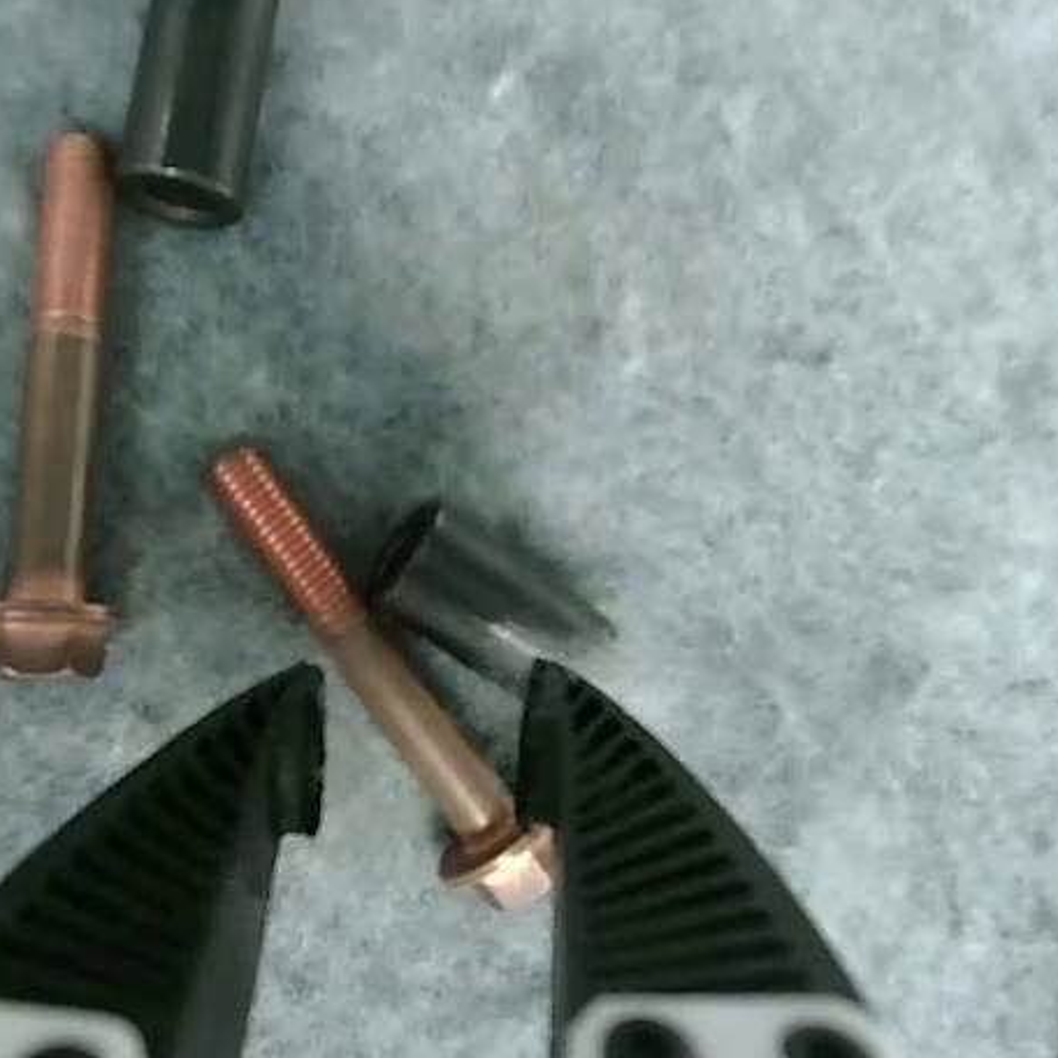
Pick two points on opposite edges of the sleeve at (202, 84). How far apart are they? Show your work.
Real size: about 1.7 cm
Edges: (134, 71), (260, 96)
Size in the image = sqrt((260 - 134)^2 + (96 - 71)^2) = 128 px
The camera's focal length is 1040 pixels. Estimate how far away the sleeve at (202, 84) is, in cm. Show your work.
Depth = focal length * real size / size in the image = 1040 * 1.7 / 128 = 13.8 cm
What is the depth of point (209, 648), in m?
0.14
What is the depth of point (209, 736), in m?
0.11
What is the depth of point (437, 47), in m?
0.16
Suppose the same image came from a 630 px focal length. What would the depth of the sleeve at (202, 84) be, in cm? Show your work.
Depth = focal length * real size / size in the image = 630 * 1.7 / 128 = 8.4 cm
